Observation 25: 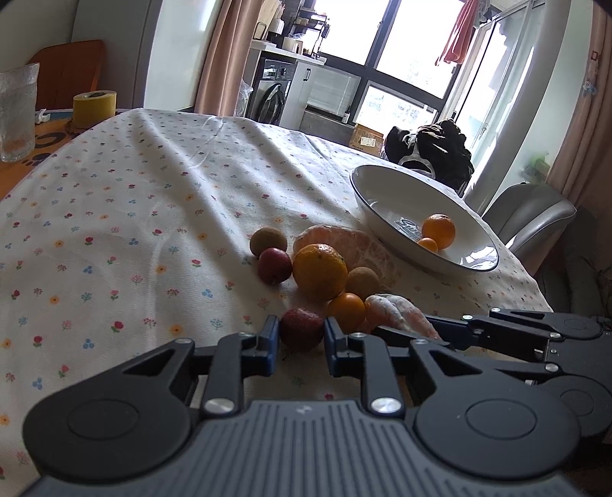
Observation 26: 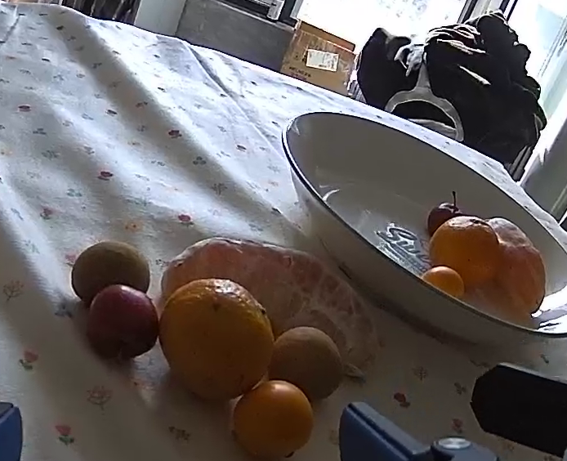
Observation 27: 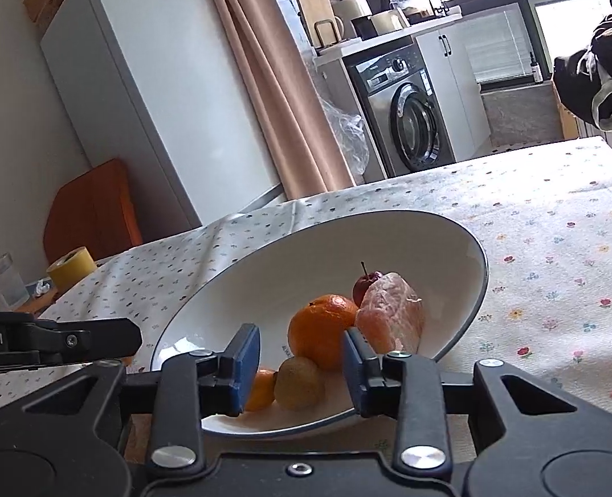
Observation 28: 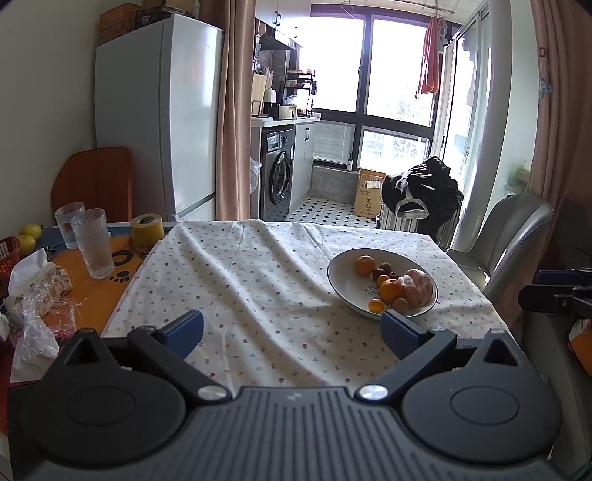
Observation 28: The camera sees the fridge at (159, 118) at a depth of 0.91 m.
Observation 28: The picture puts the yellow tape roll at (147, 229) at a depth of 0.57 m.
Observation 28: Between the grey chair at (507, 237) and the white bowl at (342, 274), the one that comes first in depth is the white bowl.
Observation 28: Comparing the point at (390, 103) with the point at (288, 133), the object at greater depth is the point at (390, 103).
